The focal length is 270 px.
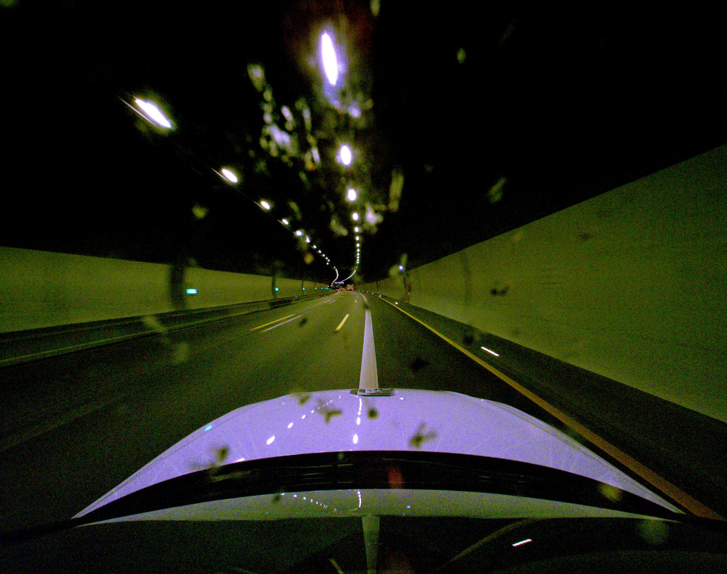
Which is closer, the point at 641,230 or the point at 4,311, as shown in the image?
the point at 641,230

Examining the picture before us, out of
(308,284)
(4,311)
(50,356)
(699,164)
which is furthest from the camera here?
(308,284)

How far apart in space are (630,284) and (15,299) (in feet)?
58.3

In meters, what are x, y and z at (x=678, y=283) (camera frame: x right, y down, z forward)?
(4.08, -0.02, 3.57)

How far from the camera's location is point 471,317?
10469mm

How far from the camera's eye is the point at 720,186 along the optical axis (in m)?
3.03

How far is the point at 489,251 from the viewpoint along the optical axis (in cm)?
876

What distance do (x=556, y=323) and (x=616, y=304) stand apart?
4.73 ft

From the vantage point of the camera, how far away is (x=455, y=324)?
1091 centimetres

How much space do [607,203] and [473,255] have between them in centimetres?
576

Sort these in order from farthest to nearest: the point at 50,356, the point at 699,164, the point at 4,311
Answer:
1. the point at 4,311
2. the point at 50,356
3. the point at 699,164

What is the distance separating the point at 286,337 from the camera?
28.3 ft

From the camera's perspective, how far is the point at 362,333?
9.26 meters

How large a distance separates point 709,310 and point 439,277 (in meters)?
12.2

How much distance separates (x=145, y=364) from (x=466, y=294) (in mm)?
10519

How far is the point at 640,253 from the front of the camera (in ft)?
13.3

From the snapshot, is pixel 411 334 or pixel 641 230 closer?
pixel 641 230

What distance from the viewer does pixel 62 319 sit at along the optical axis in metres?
11.2

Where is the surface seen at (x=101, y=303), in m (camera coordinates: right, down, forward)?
(-12.70, 0.87, 12.96)

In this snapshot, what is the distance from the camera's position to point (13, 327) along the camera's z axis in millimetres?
9591

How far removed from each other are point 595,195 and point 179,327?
12.9 m

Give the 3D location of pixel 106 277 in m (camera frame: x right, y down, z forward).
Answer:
(-12.83, -0.37, 13.31)

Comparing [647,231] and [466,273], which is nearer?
[647,231]
